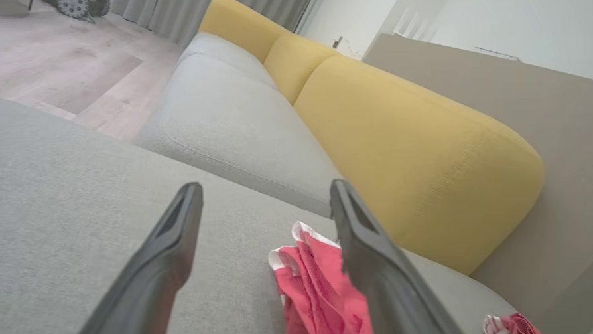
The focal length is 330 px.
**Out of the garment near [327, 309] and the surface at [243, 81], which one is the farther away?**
the surface at [243, 81]

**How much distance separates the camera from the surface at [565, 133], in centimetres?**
about 87.1 centimetres

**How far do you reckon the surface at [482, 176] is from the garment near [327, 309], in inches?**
about 24.7 inches

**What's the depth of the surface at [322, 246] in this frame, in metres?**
about 0.325 metres

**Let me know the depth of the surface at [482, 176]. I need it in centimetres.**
about 75.5 centimetres

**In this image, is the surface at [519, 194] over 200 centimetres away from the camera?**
no

